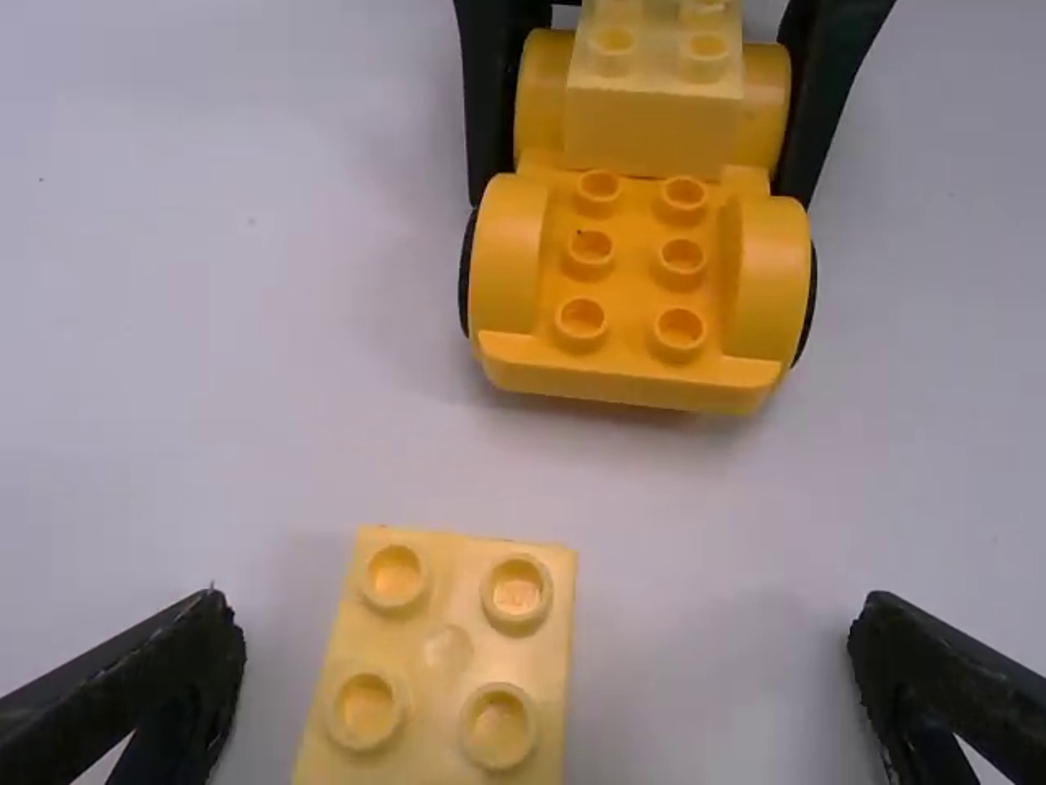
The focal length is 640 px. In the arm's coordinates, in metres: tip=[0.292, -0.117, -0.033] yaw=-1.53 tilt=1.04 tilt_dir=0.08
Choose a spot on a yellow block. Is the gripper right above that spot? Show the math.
Yellow block: at (445, 674)
Spot straight below the gripper: (540, 630)
Gap right in the picture ~ -0.011 m
Gap up in the picture ~ -0.009 m
Picture right, in the arm's axes = (cos(yaw), sin(yaw)) = (cos(-1.53), sin(-1.53)) = (0.041, -0.999)
Picture up, in the arm's axes = (-sin(yaw), cos(yaw)) = (0.999, 0.041)
Move = gap right * picture right + gap up * picture up = -0.011 * (0.041, -0.999) + (-0.009) * (0.999, 0.041) = (-0.009, 0.011) m
New position = tip + move = (0.292, -0.117) + (-0.009, 0.011) = (0.283, -0.106) m
Length of the move = sqrt((-0.009)**2 + 0.011**2) = 0.014 m
Lined up (within 0.02 m)? 0.014 < 0.02, so yes
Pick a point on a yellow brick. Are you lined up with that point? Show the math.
Yellow brick: at (656, 77)
Spot straight below the gripper: (540, 630)
Gap right in the picture ~ 0.024 m
Gap up in the picture ~ 0.087 m
Picture right, in the arm's axes = (cos(yaw), sin(yaw)) = (cos(-1.53), sin(-1.53)) = (0.041, -0.999)
Picture up, in the arm's axes = (-sin(yaw), cos(yaw)) = (0.999, 0.041)
Move = gap right * picture right + gap up * picture up = 0.024 * (0.041, -0.999) + 0.087 * (0.999, 0.041) = (0.088, -0.020) m
New position = tip + move = (0.292, -0.117) + (0.088, -0.020) = (0.380, -0.137) m
Length of the move = sqrt(0.088**2 + (-0.020)**2) = 0.090 m
Lined up (within 0.02 m)? 0.090 >= 0.02, so no
